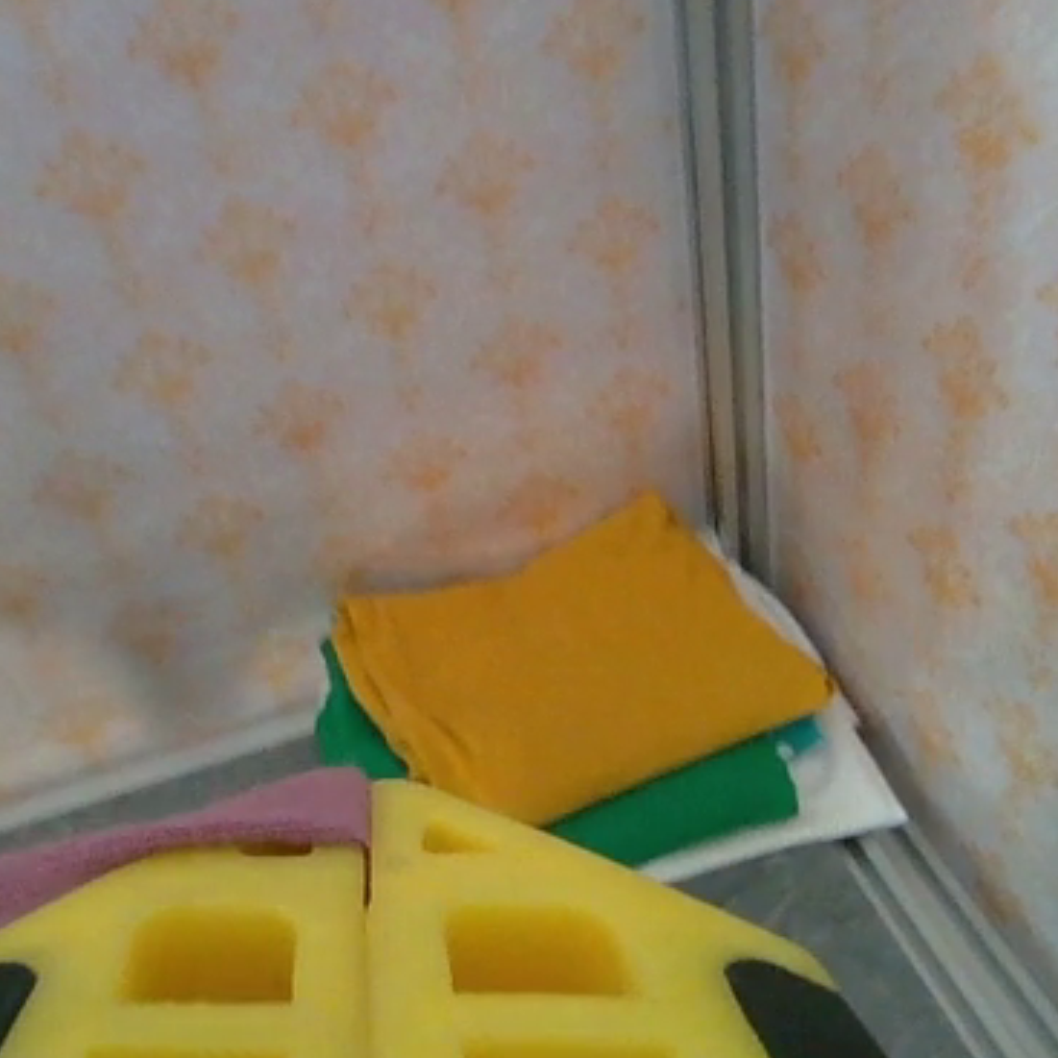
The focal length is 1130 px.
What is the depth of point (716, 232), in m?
0.677
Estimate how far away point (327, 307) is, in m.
0.674
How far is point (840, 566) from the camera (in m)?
0.696
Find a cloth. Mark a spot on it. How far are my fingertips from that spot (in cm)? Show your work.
Where the fingertips would meet: at (376, 835), depth ≈ 9.3 cm
Cloth: at (543, 687), depth ≈ 67.9 cm
Forward = object depth − fingertip depth = 67.9 − 9.3 = 58.6 cm
Right of the fingertips ≈ 10.3 cm
Down from the fingertips ≈ 13.1 cm
Straight-line distance = √(forward² + right² + down²) = √(58.6² + 10.3² + 13.1²) = 60.9 cm
